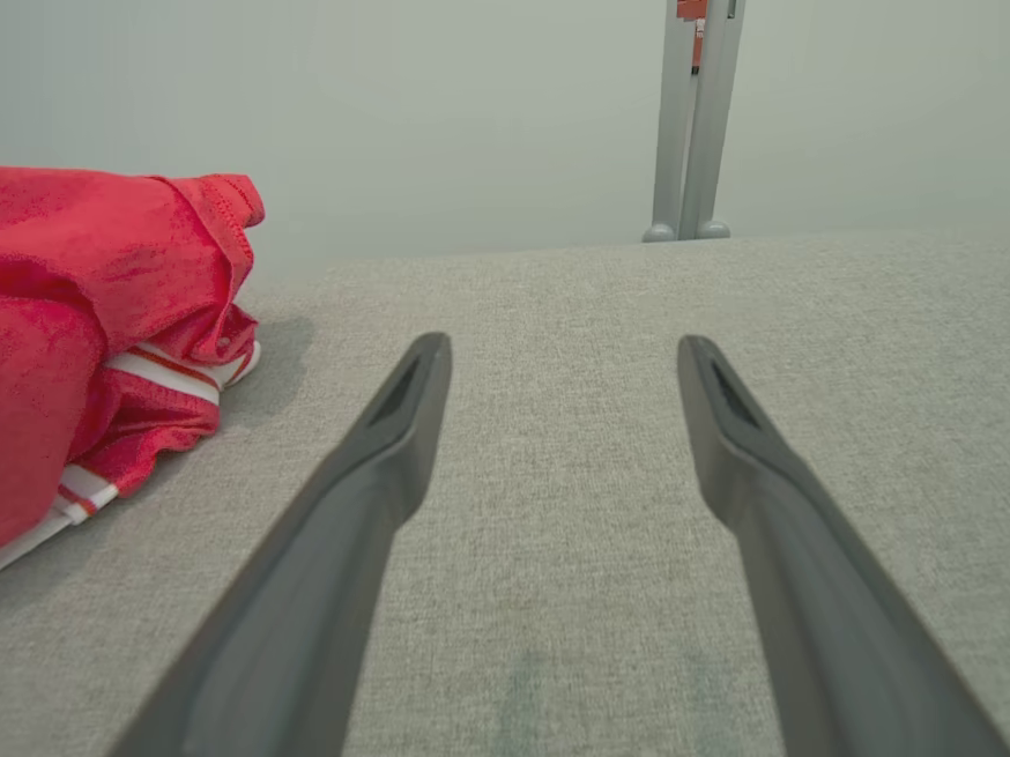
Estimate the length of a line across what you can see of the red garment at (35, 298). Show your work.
Real span ≈ 12.4 cm
Opposite edges: (35, 169), (35, 524)
Span in the image = 524 - 169 = 355 px
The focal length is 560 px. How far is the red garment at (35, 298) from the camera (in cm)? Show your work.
Distance = focal length × real span / span in the image = 560 × 12.4 / 355 = 19.6 cm
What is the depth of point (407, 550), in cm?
18.7
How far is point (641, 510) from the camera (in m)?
0.20
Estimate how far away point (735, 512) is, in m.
0.08
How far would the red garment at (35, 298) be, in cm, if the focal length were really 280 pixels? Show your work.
Distance = focal length × real span / span in the image = 280 × 12.4 / 355 = 9.8 cm
